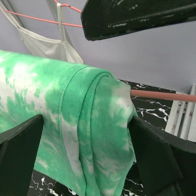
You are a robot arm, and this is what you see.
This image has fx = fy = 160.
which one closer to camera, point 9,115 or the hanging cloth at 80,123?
The hanging cloth at 80,123.
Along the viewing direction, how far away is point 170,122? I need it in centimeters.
51.6 cm.
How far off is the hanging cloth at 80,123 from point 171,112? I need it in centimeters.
49.0 cm.
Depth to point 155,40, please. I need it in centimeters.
49.7 cm.
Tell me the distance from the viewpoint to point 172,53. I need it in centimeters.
50.8 cm.
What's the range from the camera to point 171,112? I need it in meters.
0.539 m.
